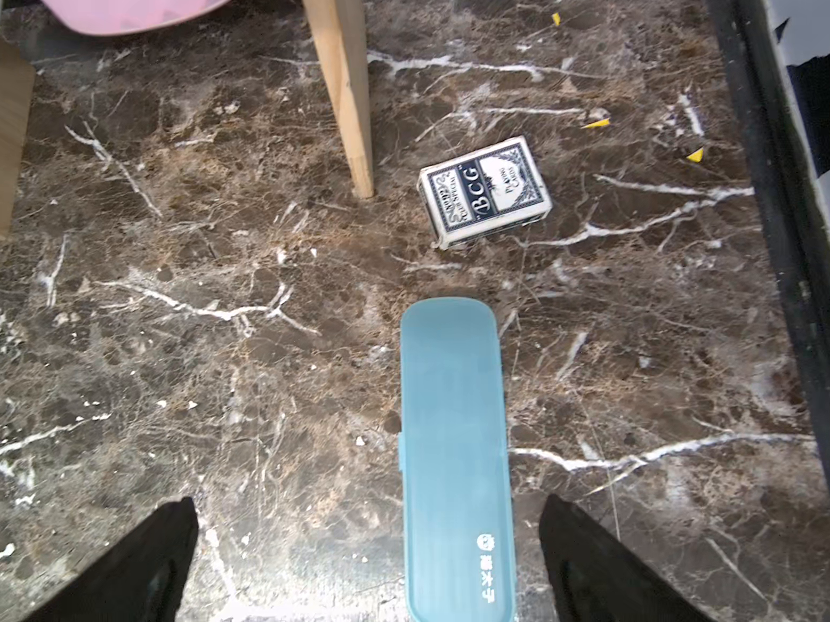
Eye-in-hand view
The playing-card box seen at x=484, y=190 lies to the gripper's right.
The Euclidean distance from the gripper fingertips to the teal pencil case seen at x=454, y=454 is 0.183 metres.
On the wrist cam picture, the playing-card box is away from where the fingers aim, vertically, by 0.039 metres up.
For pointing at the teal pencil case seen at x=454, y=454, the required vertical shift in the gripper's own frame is down.
